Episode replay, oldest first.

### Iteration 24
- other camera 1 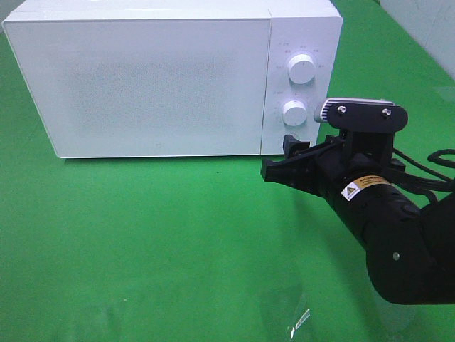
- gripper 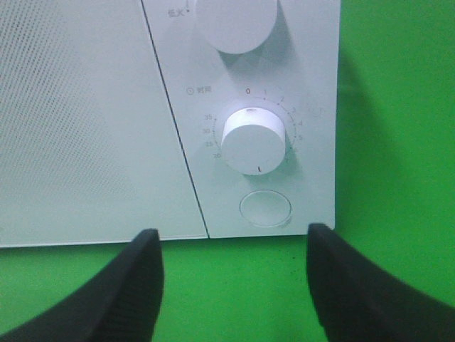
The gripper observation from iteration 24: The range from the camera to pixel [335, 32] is 172 mm.
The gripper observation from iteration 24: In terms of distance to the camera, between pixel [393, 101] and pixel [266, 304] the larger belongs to pixel [393, 101].

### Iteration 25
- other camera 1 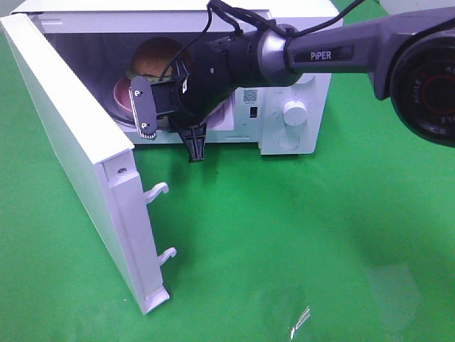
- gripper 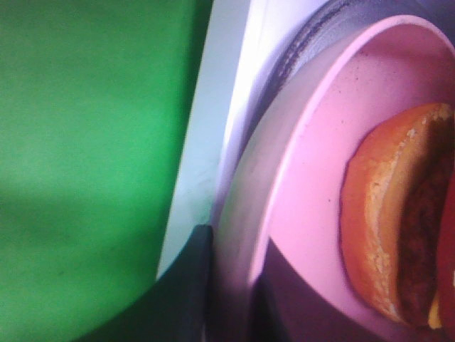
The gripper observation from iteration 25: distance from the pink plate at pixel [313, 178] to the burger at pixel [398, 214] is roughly 41 mm
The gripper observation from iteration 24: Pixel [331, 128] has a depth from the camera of 204 mm.
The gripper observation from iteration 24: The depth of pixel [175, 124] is 214 mm.
